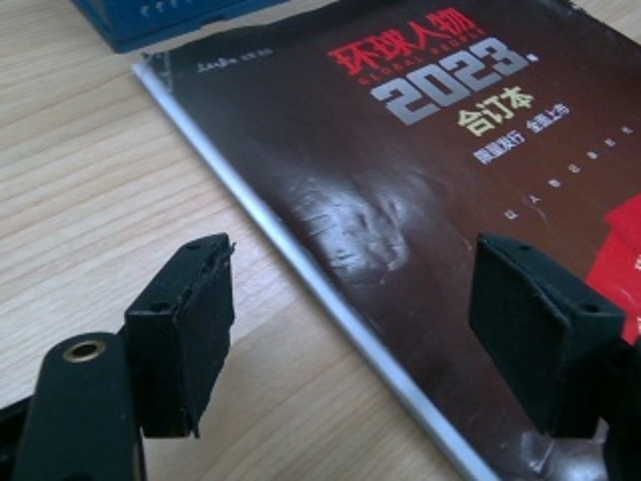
Query: Straight-line distance, the spot at pixel x=529, y=59 to the spot at pixel x=379, y=163? Measure in mm. Leave out the unit.
Result: 104
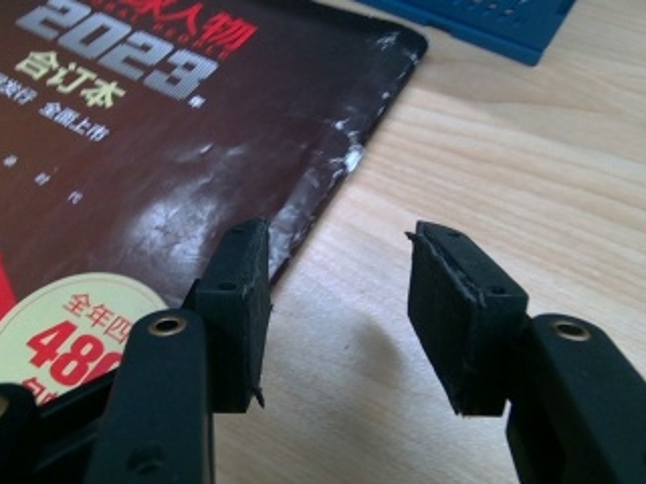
Query: Straight-line distance, the spot at pixel x=186, y=361 to the spot at pixel x=103, y=240? Measure in mm. Leave out the unit.
Result: 77
